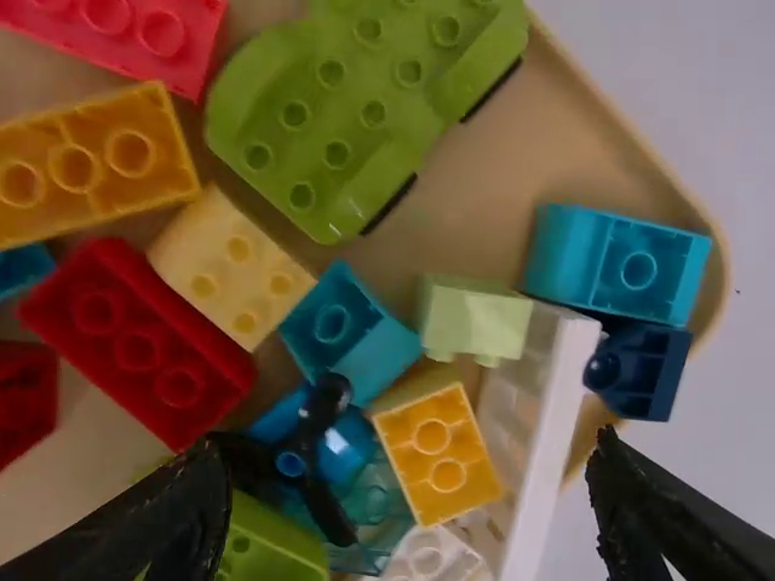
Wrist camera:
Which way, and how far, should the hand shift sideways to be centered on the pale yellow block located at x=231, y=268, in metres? Left by 0.052 m
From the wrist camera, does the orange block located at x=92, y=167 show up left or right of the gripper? Left
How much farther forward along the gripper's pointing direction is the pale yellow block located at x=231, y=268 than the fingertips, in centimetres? 6.6 cm
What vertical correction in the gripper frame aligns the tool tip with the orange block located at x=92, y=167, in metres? Up by 0.046 m
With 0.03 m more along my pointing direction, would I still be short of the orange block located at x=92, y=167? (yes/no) Yes
